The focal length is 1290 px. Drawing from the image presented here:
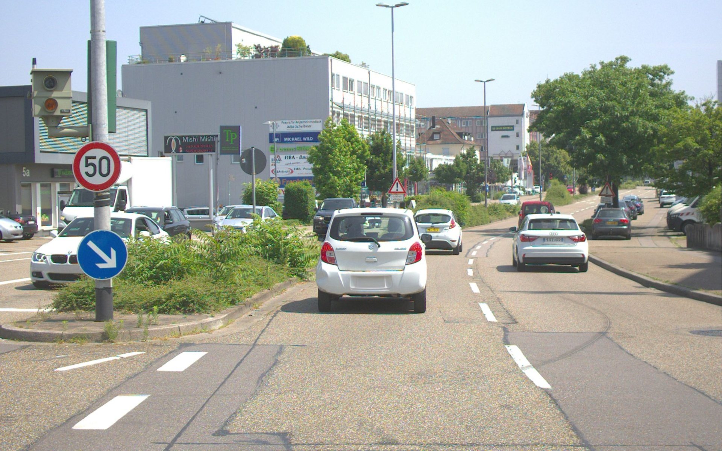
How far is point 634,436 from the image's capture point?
8.84 meters

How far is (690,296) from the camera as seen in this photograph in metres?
23.1

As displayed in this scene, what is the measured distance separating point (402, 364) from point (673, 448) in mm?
4759

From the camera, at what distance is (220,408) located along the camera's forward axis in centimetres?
993

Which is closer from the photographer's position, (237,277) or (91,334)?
(91,334)

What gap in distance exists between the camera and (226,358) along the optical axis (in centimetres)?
1315

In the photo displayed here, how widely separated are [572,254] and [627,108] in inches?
1312

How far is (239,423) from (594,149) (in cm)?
5423

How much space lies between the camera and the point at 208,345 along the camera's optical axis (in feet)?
47.0

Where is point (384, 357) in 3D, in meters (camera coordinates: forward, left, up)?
(13.50, -0.27, -1.42)

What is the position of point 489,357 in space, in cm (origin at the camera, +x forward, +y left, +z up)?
(1361, -138, -144)

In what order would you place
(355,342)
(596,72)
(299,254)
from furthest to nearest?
(596,72) > (299,254) > (355,342)

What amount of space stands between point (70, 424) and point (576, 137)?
56.0 metres

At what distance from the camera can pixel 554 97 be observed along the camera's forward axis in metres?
72.2

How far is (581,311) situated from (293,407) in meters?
10.3

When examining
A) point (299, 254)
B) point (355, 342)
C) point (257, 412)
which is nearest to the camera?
point (257, 412)

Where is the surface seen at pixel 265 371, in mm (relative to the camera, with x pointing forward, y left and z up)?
(12067, 870, -1405)

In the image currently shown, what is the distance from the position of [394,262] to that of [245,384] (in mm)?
6917

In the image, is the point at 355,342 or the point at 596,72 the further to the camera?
the point at 596,72

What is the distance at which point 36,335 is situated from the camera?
47.3ft

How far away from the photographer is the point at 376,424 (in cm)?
927

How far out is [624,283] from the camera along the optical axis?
88.0 ft

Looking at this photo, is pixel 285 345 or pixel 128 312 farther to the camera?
pixel 128 312
